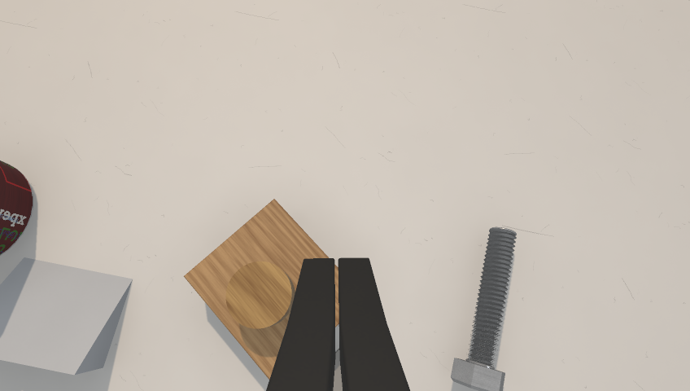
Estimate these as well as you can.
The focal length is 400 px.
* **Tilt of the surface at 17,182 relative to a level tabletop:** 90 degrees
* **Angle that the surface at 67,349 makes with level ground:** 28 degrees
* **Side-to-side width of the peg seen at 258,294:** 3.1 centimetres
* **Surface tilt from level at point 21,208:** 90 degrees
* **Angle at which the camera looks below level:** 74 degrees
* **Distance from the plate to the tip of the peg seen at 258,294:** 1.9 centimetres
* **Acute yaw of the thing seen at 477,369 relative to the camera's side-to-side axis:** 74 degrees
